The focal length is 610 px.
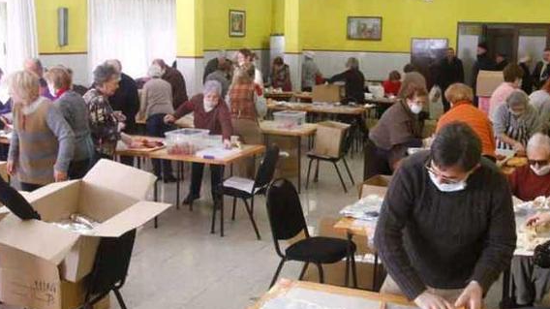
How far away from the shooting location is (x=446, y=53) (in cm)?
1262

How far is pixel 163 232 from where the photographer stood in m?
5.55

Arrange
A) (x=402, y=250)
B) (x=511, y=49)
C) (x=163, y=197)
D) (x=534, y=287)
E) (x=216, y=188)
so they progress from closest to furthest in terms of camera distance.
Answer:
1. (x=402, y=250)
2. (x=534, y=287)
3. (x=216, y=188)
4. (x=163, y=197)
5. (x=511, y=49)

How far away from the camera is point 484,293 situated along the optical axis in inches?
86.5

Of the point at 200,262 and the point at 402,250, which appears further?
the point at 200,262

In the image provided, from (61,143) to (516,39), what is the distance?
1152cm

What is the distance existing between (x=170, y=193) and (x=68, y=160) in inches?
100

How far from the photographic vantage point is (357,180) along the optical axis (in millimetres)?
7671

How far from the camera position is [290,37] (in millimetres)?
12230

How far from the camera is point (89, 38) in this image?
34.4 ft

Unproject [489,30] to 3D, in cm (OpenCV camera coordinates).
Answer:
(485, -280, 1346)

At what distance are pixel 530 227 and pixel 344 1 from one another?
480 inches

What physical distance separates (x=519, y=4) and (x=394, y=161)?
9.61 meters

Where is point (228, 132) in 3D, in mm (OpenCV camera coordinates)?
(-445, -214, 5839)

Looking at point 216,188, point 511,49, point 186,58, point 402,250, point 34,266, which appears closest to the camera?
point 402,250

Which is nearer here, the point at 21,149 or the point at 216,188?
the point at 21,149

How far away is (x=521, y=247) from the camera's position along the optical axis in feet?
10.1

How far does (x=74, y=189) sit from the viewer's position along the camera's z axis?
3556 millimetres

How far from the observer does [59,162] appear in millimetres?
4357

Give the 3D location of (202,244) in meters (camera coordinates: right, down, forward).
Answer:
(-0.61, 0.77, 5.26)

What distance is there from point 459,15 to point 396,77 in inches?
144

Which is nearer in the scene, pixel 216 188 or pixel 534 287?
pixel 534 287

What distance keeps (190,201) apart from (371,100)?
5.02 metres
